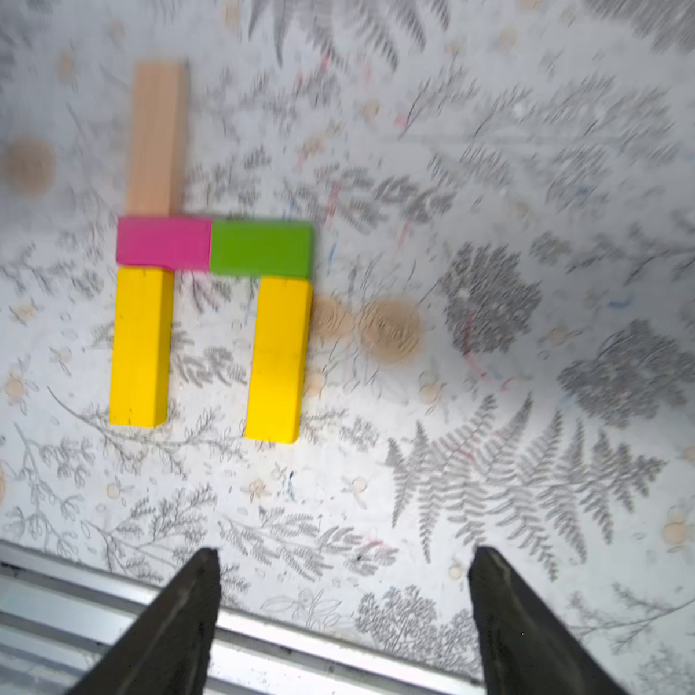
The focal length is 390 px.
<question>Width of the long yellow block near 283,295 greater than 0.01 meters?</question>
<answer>yes</answer>
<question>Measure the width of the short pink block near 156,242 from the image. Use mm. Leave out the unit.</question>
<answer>29</answer>
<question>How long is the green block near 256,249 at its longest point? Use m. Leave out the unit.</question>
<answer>0.062</answer>
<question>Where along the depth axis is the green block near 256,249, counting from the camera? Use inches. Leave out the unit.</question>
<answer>9.2</answer>
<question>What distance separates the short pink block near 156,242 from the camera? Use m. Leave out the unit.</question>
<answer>0.240</answer>
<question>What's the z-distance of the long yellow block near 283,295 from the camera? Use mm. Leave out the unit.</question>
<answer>231</answer>
